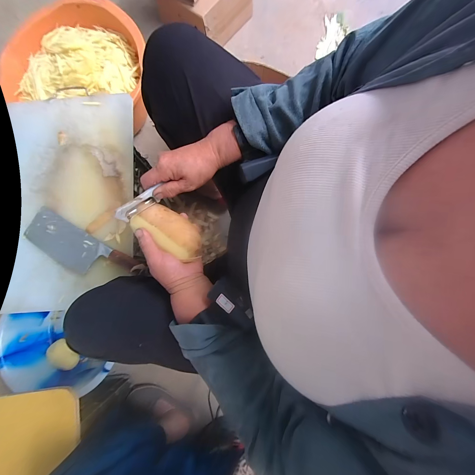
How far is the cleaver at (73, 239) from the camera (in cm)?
53.1
